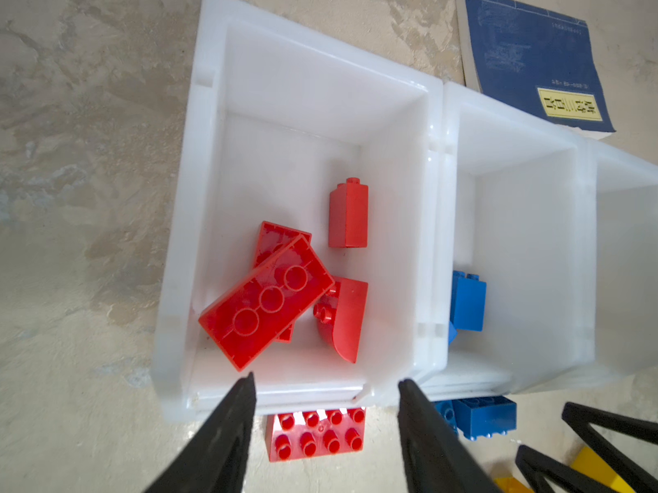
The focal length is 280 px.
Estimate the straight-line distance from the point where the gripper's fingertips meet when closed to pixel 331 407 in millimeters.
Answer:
75

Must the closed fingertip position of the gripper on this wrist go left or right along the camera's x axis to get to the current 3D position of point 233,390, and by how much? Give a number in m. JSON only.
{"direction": "left", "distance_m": 0.028}

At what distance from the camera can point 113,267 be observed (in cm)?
16.1

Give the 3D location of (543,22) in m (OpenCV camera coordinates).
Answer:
(0.227, -0.222, 0.286)

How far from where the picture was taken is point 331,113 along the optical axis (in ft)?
0.57

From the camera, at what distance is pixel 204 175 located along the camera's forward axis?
10.9cm

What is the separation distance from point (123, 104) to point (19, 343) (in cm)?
13.5

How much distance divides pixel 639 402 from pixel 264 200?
48.1 cm

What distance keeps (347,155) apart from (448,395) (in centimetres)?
17.5

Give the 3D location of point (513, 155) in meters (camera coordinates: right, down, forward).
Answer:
(0.138, -0.064, 0.205)

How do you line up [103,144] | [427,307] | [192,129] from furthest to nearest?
1. [103,144]
2. [427,307]
3. [192,129]

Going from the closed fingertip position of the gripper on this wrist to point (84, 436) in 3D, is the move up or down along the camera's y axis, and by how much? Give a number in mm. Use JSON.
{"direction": "down", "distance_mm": 50}

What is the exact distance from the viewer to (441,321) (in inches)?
5.60

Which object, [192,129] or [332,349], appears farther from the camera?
[332,349]

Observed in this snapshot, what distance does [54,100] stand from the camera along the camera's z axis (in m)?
0.15

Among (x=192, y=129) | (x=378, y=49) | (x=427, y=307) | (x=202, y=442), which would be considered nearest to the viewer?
(x=202, y=442)

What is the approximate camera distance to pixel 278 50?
0.12 m

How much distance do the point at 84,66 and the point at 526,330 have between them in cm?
33.2

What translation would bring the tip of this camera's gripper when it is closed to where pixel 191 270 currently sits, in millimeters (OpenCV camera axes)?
(-51, -40, 10)

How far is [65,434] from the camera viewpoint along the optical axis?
0.499 ft

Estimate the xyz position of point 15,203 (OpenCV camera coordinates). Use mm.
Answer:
(-169, -22, 147)

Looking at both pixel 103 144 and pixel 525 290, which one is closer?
pixel 103 144

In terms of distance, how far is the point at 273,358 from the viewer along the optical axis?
0.555ft

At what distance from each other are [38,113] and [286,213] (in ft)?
0.48

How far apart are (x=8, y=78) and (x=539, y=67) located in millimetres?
420

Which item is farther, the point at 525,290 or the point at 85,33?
the point at 525,290

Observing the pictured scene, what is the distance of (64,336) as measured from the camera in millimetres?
153
